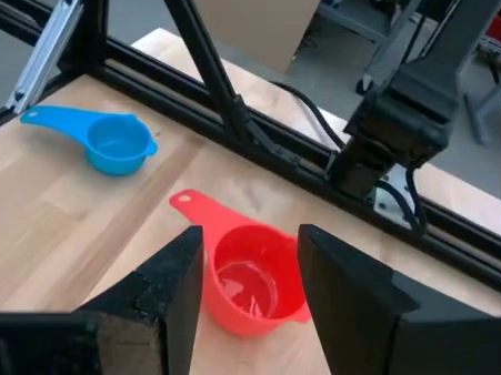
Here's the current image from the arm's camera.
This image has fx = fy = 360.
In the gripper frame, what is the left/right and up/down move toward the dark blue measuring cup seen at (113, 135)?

left: 11.7 centimeters, down: 3.6 centimeters

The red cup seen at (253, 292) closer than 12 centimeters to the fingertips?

nope

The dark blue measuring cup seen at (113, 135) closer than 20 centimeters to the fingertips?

nope

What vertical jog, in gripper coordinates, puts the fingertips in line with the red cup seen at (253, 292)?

down: 15.1 centimeters

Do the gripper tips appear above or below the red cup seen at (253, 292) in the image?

above

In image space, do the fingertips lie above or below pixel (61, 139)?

below

